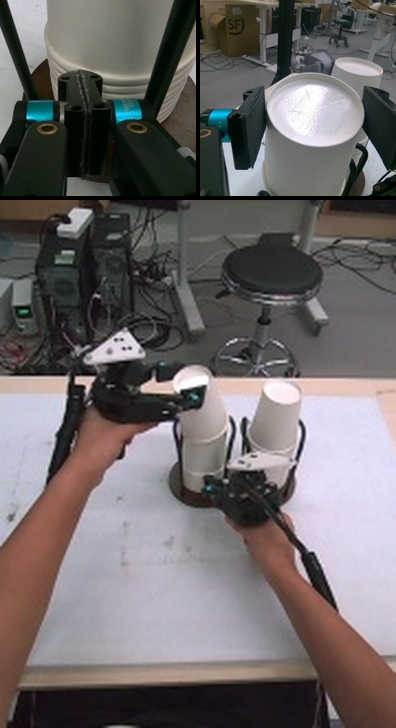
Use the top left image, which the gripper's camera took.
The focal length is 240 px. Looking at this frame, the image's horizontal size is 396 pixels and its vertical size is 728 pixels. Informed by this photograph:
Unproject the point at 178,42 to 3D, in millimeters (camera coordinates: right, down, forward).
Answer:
(21, -15, 69)

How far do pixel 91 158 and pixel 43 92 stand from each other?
0.081 m

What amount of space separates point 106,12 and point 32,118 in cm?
4.3

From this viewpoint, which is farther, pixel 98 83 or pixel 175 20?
pixel 98 83

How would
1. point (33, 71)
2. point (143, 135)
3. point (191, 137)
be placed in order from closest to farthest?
point (143, 135) < point (191, 137) < point (33, 71)

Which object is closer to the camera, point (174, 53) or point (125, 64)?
point (174, 53)

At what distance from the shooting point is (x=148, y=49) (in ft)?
0.304

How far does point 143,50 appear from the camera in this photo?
9.3 centimetres

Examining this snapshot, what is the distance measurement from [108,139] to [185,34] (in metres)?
0.037

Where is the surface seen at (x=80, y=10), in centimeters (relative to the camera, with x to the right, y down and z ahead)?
(-0.7, -3.1, 8.6)

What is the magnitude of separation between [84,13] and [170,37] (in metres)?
0.032

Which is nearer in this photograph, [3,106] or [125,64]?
[125,64]

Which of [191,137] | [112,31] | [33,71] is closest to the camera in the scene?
[112,31]

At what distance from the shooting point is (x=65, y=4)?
89 millimetres

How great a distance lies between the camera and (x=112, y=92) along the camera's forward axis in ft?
0.324

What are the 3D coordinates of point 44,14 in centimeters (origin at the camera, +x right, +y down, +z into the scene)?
(-5.2, -8.1, 23.1)

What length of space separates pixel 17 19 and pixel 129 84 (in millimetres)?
175

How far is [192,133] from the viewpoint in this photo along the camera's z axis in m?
0.140

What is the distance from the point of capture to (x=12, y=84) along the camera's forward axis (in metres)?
0.170

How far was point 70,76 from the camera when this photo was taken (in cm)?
8.9

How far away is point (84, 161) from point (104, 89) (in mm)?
31

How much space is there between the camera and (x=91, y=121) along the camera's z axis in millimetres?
75

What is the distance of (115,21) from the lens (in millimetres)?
84
